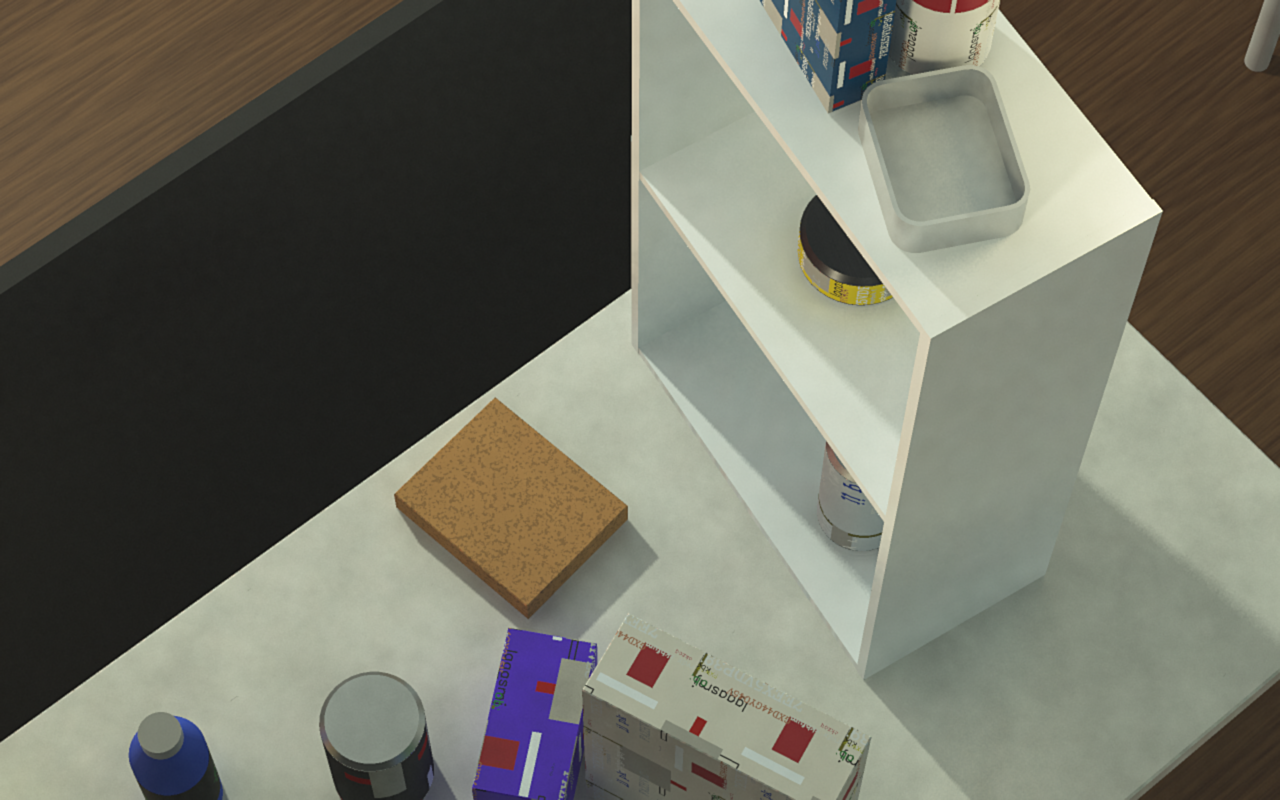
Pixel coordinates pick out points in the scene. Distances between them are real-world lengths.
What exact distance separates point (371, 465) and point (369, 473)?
0.045ft

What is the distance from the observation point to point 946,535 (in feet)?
6.355

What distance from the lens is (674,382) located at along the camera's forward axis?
2.207 meters

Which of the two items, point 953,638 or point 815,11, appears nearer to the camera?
point 815,11

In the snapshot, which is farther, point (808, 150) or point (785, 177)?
point (785, 177)

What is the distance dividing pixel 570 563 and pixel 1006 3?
137.1cm

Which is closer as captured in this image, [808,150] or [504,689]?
[808,150]

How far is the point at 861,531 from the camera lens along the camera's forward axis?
6.907 ft

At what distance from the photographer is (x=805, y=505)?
7.084 ft

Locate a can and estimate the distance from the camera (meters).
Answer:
[377, 739], 1.965 meters

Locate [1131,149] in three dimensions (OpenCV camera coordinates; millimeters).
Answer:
(552, -281, 3177)

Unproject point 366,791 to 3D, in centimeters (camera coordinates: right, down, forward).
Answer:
(-19.3, 27.6, 199.8)

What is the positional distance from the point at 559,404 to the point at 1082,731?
47.4 centimetres

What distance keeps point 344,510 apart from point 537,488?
15.1 cm

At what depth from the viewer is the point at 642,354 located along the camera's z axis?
7.286 feet

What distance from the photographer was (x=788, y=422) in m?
2.192

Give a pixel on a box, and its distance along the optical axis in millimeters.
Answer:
(511, 507), 2141 millimeters

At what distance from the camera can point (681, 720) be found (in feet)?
6.130

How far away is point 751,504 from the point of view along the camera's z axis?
2.159 m
